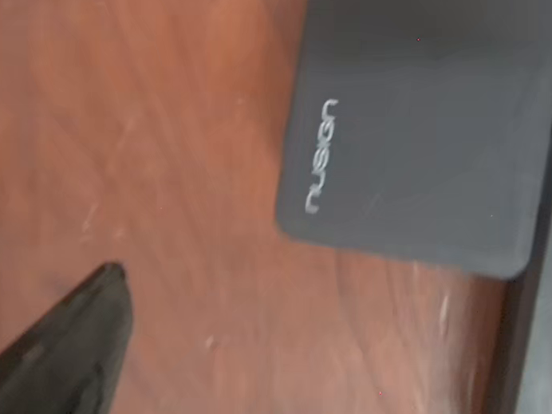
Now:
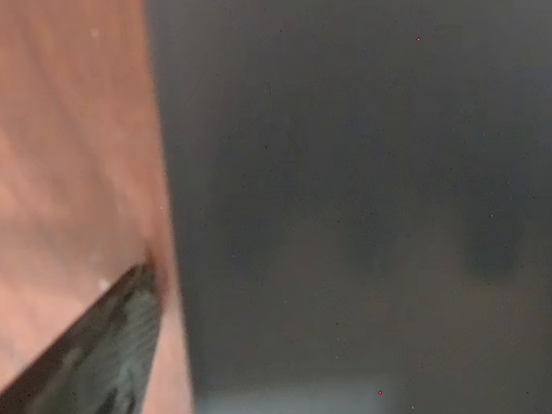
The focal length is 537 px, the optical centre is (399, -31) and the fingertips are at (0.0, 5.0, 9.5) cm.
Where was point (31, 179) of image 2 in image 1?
[173, 272]
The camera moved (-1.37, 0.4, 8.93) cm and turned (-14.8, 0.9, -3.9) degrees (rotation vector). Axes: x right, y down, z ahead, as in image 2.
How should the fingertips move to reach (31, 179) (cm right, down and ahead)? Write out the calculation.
Match in image 1: (173, 272)
Lens distortion: small
With the camera's turn undone = (173, 272) rotated by (14.8, -0.9, 3.9) degrees = (172, 96)
Disparity in x = 172 - 31 = 141 px
Pixels from centre = 172 - 399 = -227 px
Depth = (focal length * move right - pixels from centre * move ahead) / disparity = (537 * (-1.37) - (-227) * 8.93) / 141 = (-735.69 - (-2027.11)) / 141 = 1291.42 / 141 = 9.2 cm
Right of the camera: about -6.3 cm
Down from the camera: about 3.3 cm
Offset = (right, down, depth) - fingertips = (-6.3, 3.3, 9.2) - (0.0, 5.0, 9.5) = (-6.3, -1.7, -0.3) cm
Between the fingers? no
